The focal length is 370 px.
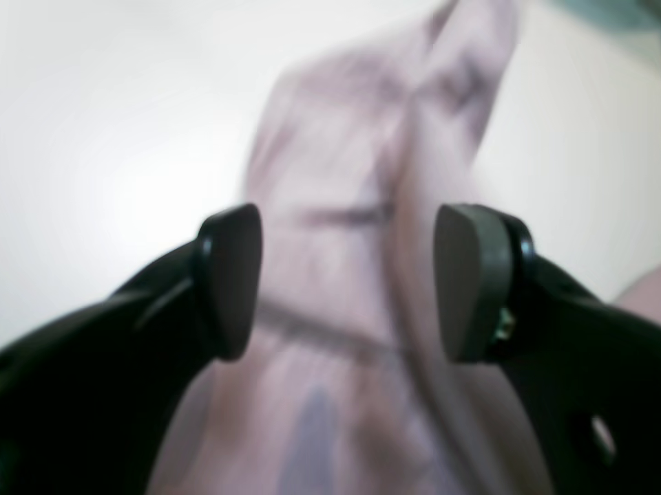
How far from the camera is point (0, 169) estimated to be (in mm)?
173

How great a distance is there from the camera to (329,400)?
0.189 m

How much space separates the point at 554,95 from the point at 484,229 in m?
0.346

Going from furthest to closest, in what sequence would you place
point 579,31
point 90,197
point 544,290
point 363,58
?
point 579,31 → point 363,58 → point 90,197 → point 544,290

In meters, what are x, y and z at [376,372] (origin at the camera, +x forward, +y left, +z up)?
(0.202, -0.025, -0.068)

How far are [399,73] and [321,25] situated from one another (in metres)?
0.065

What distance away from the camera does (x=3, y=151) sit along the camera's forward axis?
0.574ft

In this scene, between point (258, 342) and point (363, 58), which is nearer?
point (258, 342)

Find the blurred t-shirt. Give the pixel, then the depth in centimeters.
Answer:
(373,207), 23.4 centimeters

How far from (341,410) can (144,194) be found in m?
0.146

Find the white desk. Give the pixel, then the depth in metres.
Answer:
[41, 137], 0.182 metres

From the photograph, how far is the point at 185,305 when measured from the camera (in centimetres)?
7.8

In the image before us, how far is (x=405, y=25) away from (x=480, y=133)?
0.105 m

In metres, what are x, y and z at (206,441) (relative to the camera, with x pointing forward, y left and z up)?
(0.166, 0.054, -0.085)

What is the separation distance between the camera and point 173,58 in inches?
8.57

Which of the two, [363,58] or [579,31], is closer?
[363,58]

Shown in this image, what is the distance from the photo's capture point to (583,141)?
337 mm

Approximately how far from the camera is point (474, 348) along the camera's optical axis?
0.282ft

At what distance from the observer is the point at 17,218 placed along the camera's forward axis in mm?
169
